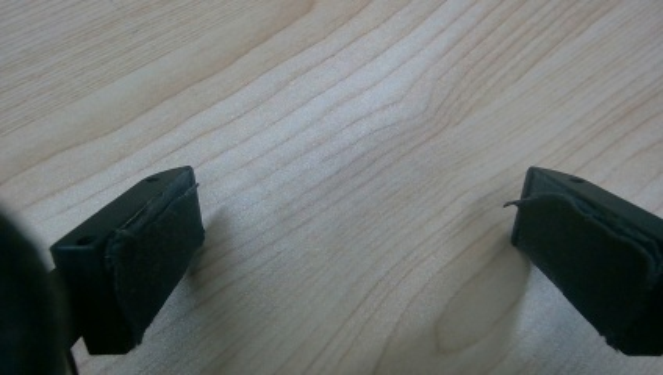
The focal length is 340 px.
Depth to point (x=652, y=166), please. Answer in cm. Roughly 10.9 cm.
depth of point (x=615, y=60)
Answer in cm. It's roughly 12.7 cm from the lens.
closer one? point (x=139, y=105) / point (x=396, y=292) It's point (x=396, y=292).
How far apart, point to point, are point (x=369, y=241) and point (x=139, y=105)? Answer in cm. They're about 9.2 cm apart.
